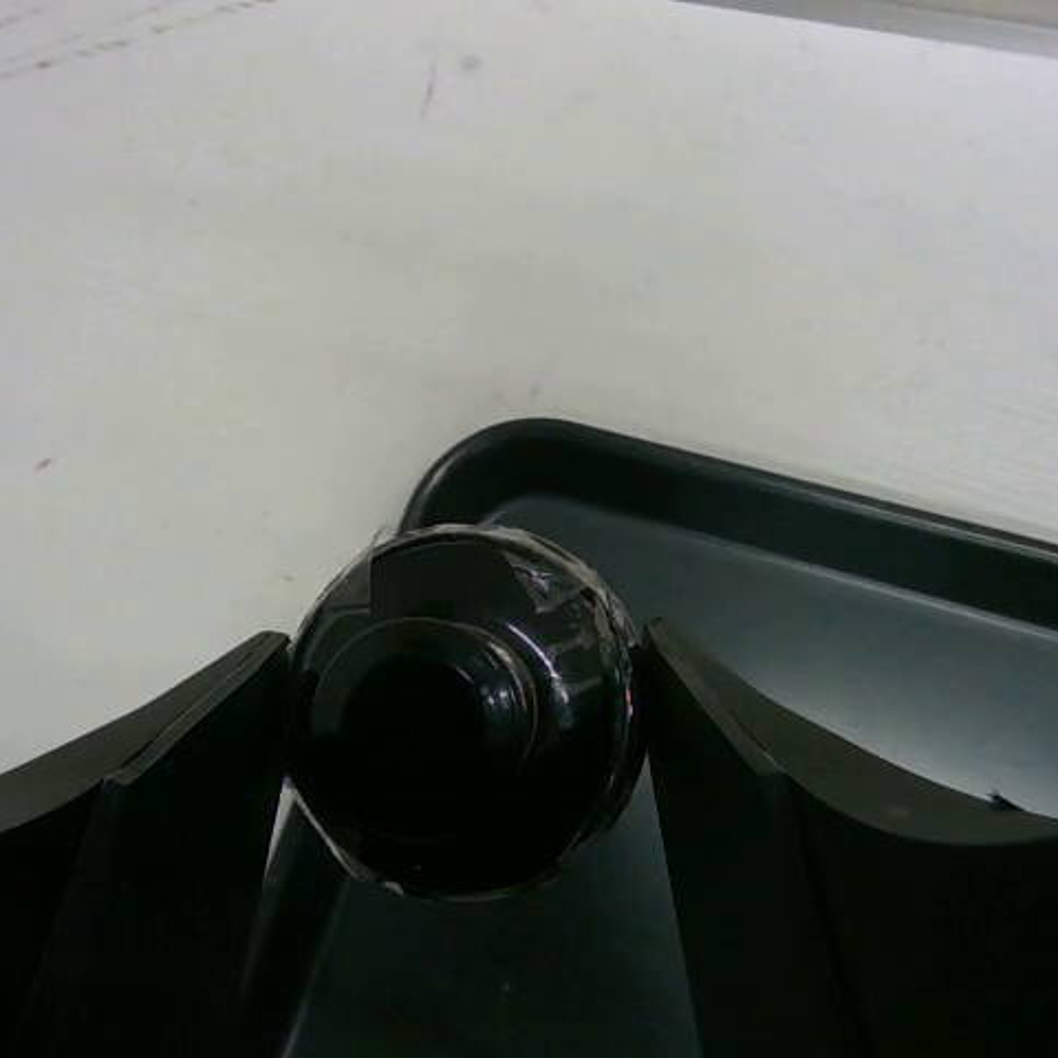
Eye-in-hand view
Q1. width of the black cap?
A1. 5.1 cm

Q2. What distance separates the black cap from the camera?
A2. 11.5 cm

